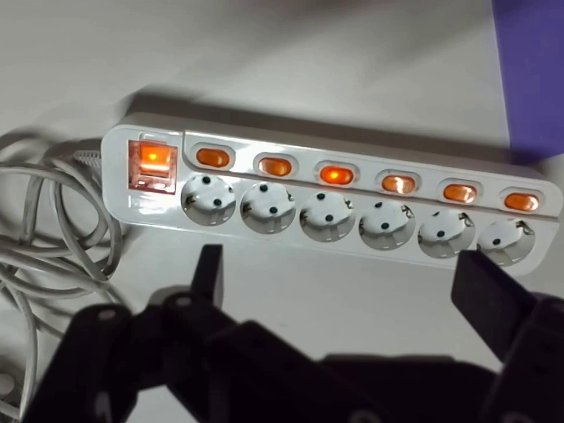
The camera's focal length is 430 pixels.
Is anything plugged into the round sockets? No, they're all empty.
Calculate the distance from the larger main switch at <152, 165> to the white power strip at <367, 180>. 15 centimetres
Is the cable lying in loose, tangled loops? Yes, it is.
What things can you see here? A white power strip with orange switches, a tangled grey cable, black gripper parts and a purple patch in the corner, all over a pale surface.
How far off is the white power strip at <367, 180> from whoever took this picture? 30 centimetres
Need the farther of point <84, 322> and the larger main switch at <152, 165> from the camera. The larger main switch at <152, 165>
